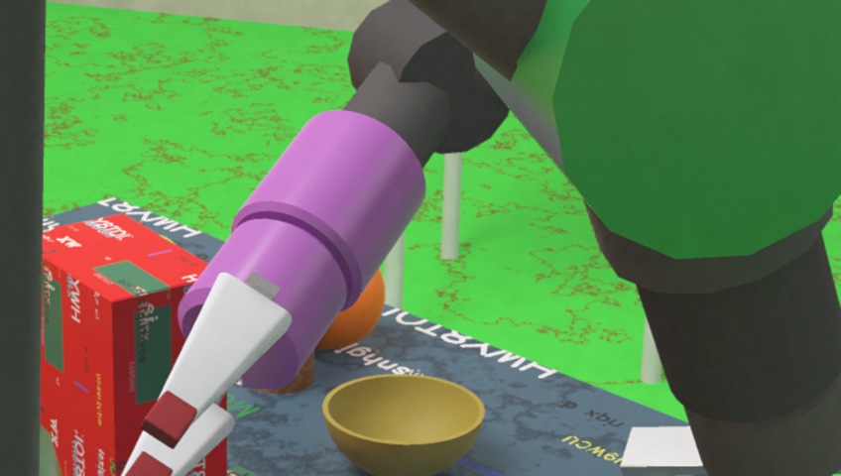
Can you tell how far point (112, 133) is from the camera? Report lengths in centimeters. Depth: 382.1 cm.
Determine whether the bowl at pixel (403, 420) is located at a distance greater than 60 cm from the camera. yes
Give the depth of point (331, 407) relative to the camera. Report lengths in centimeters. 114.8 cm from the camera.
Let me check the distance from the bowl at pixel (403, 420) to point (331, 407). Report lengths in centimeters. Just about 5.1 cm.
